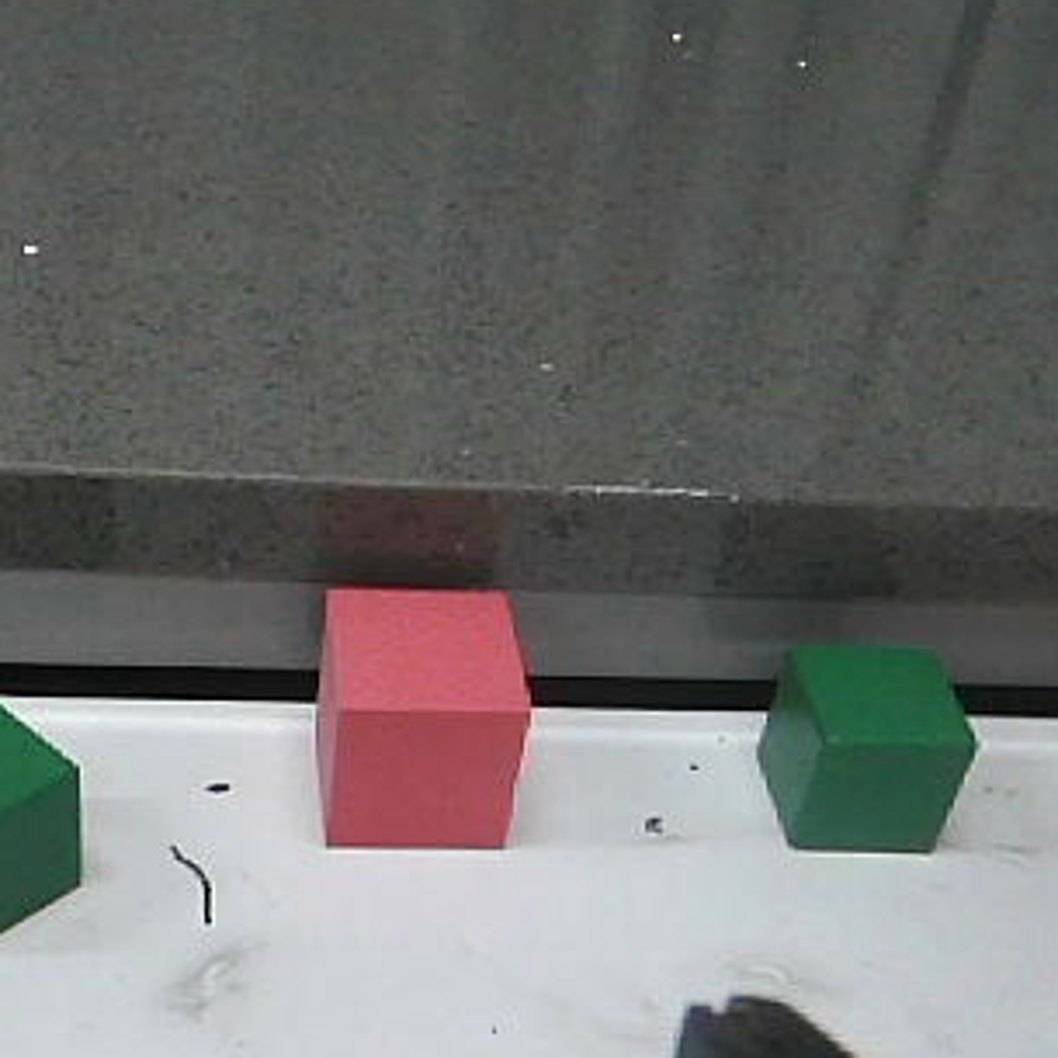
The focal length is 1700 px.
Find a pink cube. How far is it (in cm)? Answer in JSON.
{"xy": [424, 681], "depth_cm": 51.7}
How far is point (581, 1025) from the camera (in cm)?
49.8
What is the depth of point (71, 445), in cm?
54.5
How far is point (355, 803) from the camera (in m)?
0.533
